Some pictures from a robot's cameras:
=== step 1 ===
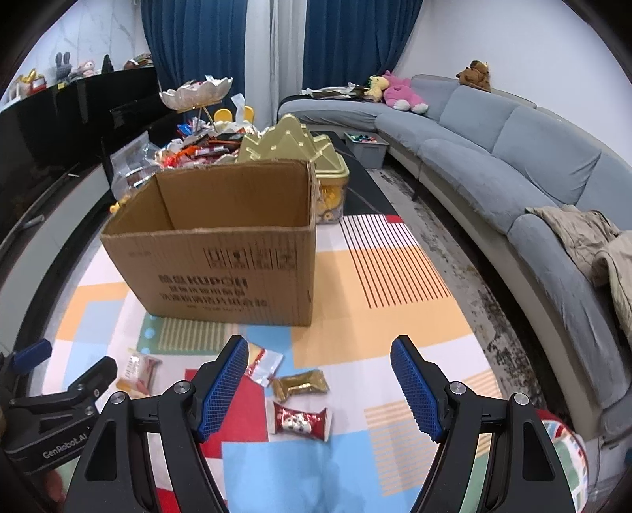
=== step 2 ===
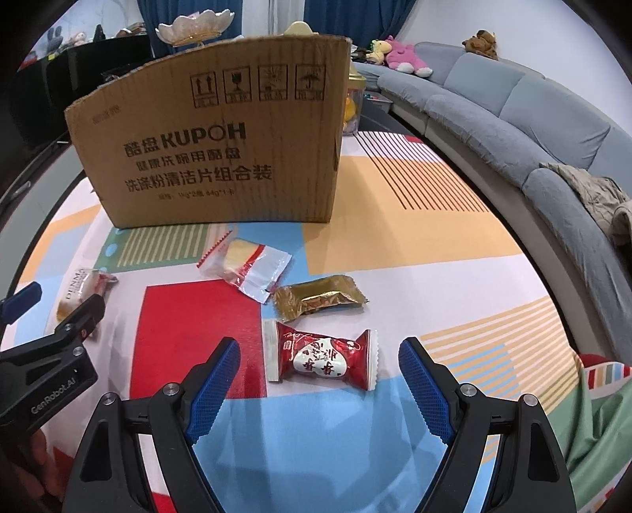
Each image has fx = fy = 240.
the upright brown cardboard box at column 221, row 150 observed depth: 0.143 m.
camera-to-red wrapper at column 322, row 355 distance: 0.120 m.
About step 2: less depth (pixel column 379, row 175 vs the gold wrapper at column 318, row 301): The gold wrapper at column 318, row 301.
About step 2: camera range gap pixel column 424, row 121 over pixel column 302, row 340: 0.915 m.
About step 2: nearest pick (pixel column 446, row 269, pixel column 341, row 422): Pixel column 341, row 422.
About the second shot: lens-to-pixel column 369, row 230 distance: 0.208 m.
